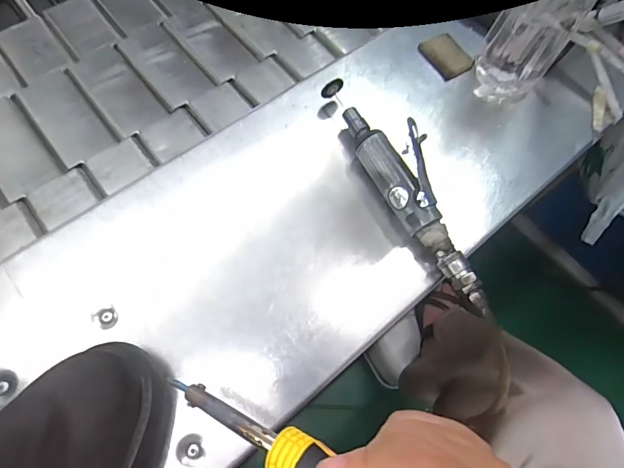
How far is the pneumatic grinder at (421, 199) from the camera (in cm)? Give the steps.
Edge pixels: (350, 107), (487, 314)
Actual size: about 22.3 cm
Size in pixels = sqrt((487 - 350)^2 + (314 - 107)^2) = 248 px
Focal length: about 410 px
Depth = focal length * actual size / size in pixels = 410 * 22.3 / 248 = 36.9 cm
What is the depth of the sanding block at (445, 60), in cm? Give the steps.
Edge pixels: (429, 38), (462, 74)
Actual size: about 5.5 cm
Size in pixels = sqrt((462 - 429)^2 + (74 - 38)^2) = 49 px
Depth = focal length * actual size / size in pixels = 410 * 5.5 / 49 = 46.0 cm
